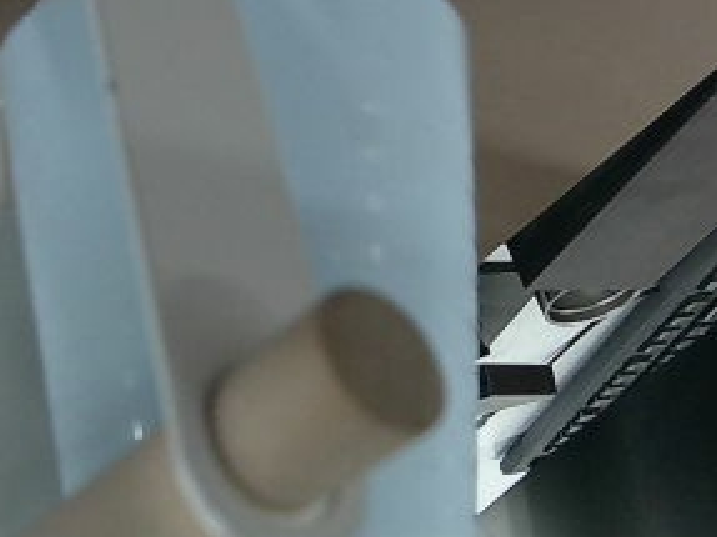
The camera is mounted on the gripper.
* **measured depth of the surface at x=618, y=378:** 84.8 centimetres
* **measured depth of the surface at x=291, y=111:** 15.9 centimetres
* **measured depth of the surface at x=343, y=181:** 15.8 centimetres
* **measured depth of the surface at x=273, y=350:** 9.0 centimetres
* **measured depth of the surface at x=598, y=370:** 83.4 centimetres
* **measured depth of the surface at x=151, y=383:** 13.7 centimetres
